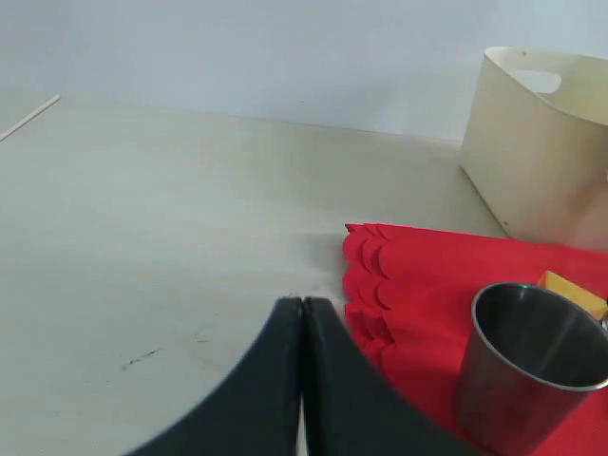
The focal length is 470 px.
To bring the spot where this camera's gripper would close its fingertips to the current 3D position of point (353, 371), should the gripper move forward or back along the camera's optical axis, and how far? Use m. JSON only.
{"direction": "back", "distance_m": 0.038}

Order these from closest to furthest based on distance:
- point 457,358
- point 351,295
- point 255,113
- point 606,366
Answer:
point 606,366 < point 457,358 < point 351,295 < point 255,113

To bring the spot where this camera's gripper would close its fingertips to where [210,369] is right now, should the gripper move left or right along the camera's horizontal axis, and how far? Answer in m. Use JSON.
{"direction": "left", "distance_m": 0.063}

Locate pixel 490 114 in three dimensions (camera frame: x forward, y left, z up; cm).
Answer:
(53.2, -21.3, 10.5)

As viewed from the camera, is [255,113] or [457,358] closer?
[457,358]

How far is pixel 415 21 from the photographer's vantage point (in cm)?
61.4

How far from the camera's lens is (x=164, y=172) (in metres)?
0.534

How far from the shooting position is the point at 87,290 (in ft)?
1.206

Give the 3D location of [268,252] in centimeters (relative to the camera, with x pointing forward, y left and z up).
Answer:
(42.7, 3.1, -4.1)

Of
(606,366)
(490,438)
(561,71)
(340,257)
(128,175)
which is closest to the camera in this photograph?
(606,366)

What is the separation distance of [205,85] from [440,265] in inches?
17.25

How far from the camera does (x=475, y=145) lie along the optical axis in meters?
0.576

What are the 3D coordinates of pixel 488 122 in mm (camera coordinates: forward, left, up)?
(538, -213, 97)

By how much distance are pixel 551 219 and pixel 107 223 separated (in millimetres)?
416

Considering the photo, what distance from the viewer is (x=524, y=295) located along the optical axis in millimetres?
285

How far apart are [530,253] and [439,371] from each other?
18.4 cm

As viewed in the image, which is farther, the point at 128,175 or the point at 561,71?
the point at 561,71

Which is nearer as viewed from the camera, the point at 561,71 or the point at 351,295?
the point at 351,295

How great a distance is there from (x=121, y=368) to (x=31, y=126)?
42.4 centimetres

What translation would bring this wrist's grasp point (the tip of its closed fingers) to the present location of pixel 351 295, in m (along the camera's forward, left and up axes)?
(0.254, -0.037, -0.039)

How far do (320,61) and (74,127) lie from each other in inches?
13.29

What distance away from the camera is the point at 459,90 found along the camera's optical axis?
662mm

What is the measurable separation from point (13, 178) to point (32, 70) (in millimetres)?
265

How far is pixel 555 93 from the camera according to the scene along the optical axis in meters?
0.626

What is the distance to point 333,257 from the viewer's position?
430 millimetres

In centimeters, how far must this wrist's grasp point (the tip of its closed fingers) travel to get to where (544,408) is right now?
18.1

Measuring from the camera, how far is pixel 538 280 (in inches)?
16.07
